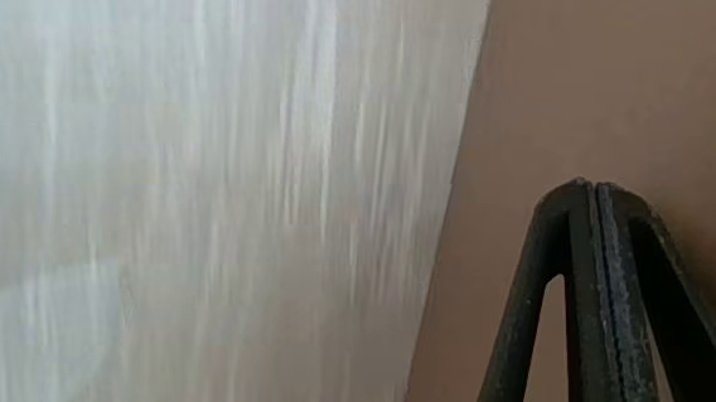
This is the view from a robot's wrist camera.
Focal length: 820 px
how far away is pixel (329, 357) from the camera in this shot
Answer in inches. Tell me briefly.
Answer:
That's 8.3 in.
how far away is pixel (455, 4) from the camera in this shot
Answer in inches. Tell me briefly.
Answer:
That's 7.5 in.
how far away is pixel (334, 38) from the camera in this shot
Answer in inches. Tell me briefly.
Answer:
That's 7.1 in.
